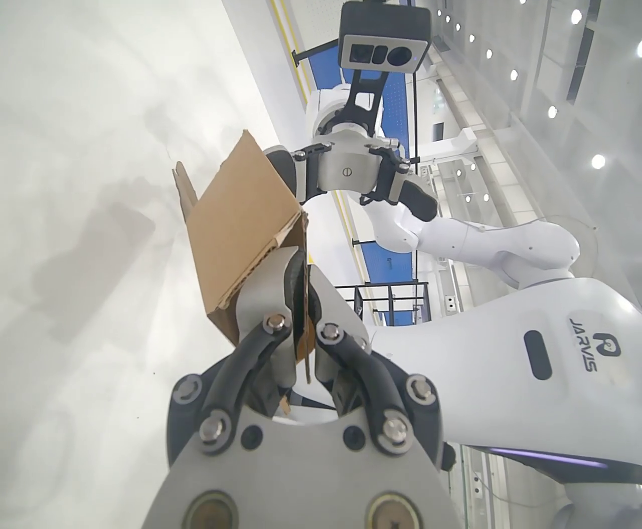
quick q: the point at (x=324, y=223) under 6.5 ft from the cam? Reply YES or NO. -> NO
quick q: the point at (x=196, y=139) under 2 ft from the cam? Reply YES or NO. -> YES
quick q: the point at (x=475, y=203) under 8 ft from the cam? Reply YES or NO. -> NO
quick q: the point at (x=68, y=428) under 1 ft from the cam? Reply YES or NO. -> YES
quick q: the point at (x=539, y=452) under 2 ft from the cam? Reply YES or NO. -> YES
